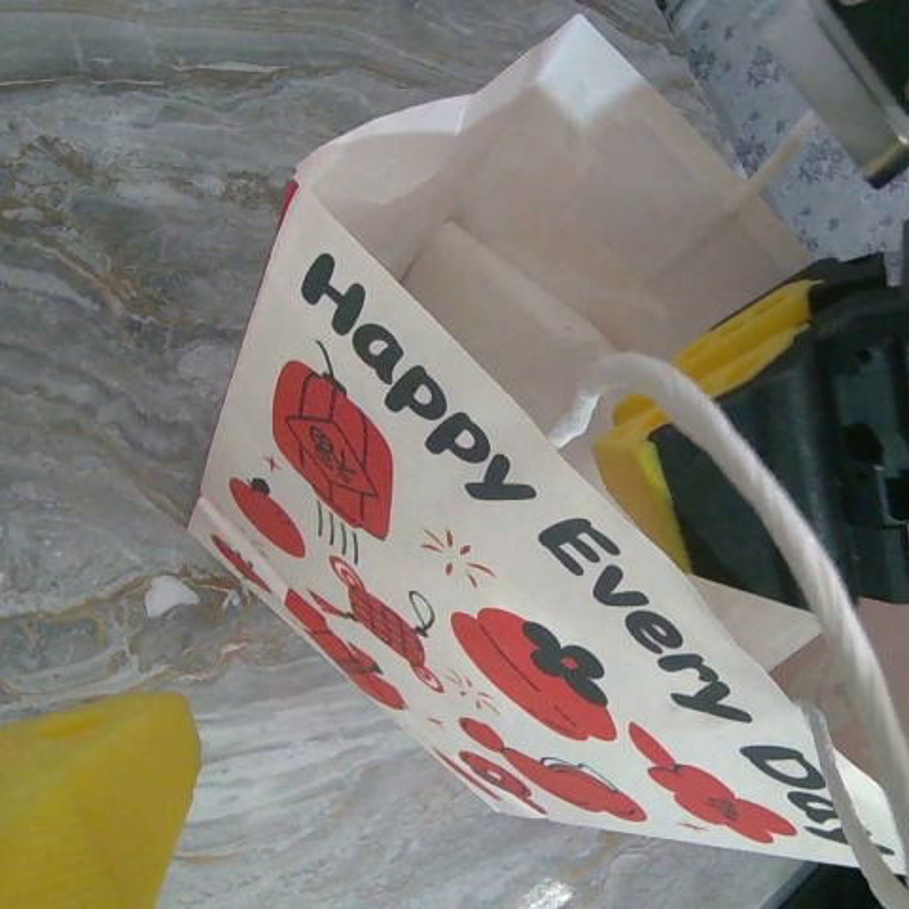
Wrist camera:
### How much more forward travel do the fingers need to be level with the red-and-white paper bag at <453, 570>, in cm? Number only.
10.0

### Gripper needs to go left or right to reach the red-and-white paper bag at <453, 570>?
left

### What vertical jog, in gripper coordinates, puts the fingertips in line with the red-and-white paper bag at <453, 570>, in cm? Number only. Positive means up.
-4.4

